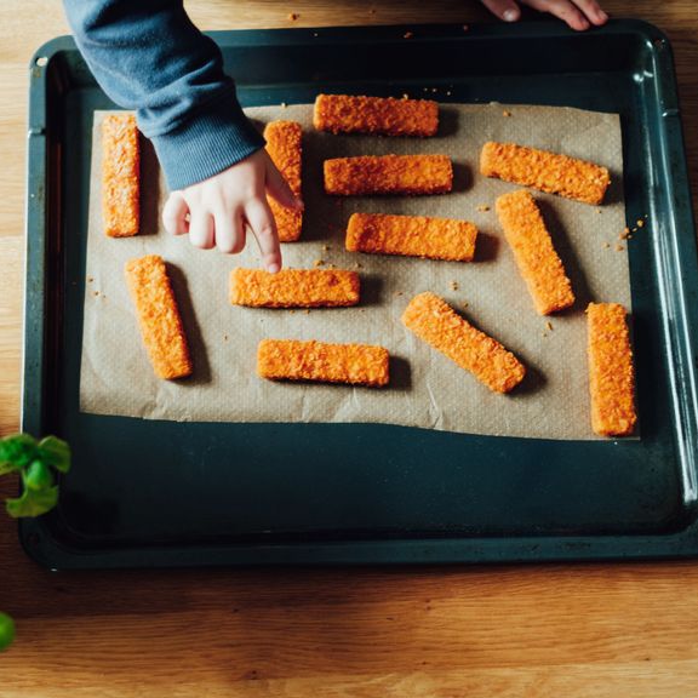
Query: please estimate depth for the parchment paper at pixel (381, 291)
Result: I'd say 764mm.
Query: The breaded fish stick at pixel (411, 236): how wide?
Result: Somewhere near 27mm.
Query: What width must the gripper clear to close on the golden fish stick at pixel (610, 371)?
Result: Something like 29mm.
